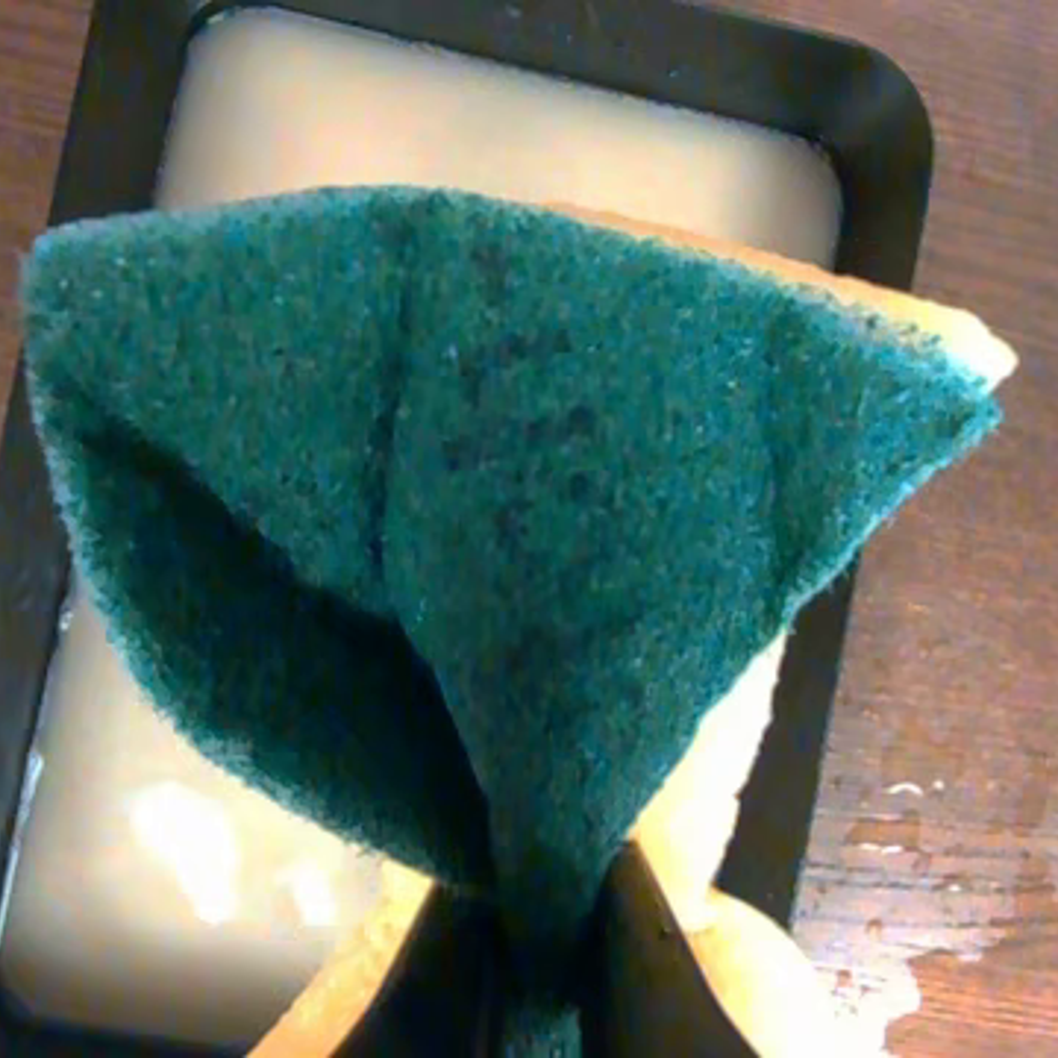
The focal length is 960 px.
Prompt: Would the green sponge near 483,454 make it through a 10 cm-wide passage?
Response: Yes

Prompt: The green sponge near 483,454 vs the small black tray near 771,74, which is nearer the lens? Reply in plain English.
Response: The green sponge is nearer.

